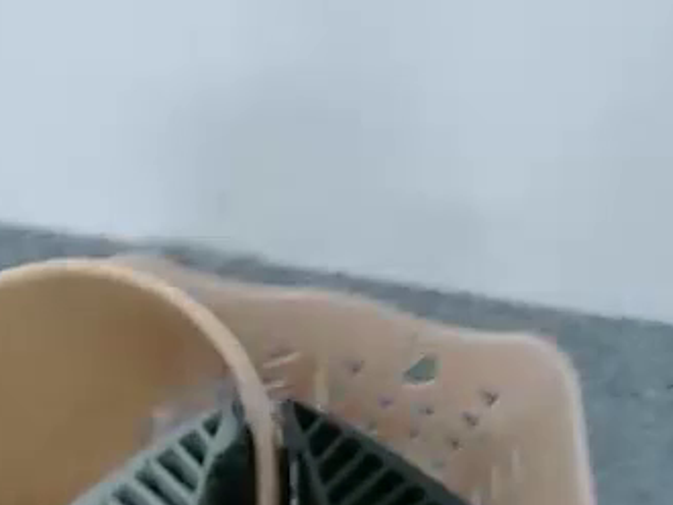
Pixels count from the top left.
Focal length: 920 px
1. In this picture, how far from the camera is point (56, 82)?
41.7 cm
2. Length of the straight line joining point (227, 98) and point (504, 269)?
18.2 cm
3. camera to point (504, 269) distance pls
50.5 cm
4. I'd like the distance from the camera to point (200, 33).
40.1 cm
5. How much distance separates the camera from point (45, 74)?
41.3 cm
6. What's the range from the camera to point (357, 51)?
40.8 cm
7. Find the depth of point (227, 98).
42.5 cm
8. depth of point (45, 3)
39.1 cm
